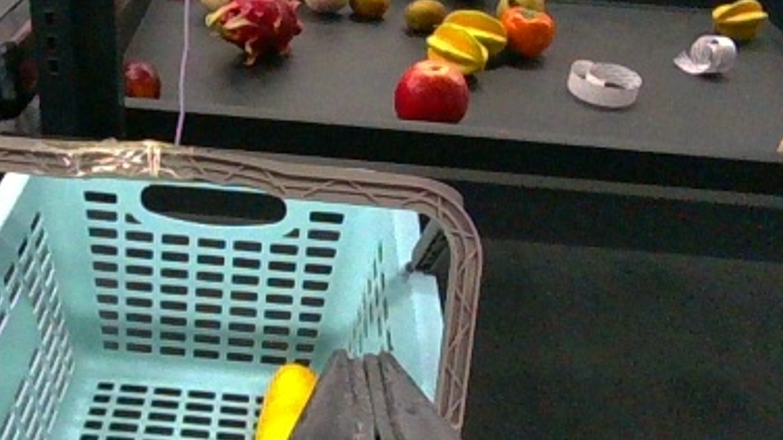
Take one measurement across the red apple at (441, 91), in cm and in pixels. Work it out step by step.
Physical size ≈ 9.4 cm
Edges: (395, 91), (468, 91)
Size in pixels = 468 - 395 = 73 px
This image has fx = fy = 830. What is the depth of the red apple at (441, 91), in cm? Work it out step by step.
Distance from the camera = focal length * physical size / size in pixels = 830 * 9.4 / 73 = 106.9 cm
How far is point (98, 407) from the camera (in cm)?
65.9
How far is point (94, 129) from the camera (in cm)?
91.4
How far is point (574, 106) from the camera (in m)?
1.199
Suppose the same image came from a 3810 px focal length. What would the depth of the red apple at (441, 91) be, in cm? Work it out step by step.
Distance from the camera = focal length * physical size / size in pixels = 3810 * 9.4 / 73 = 490.6 cm
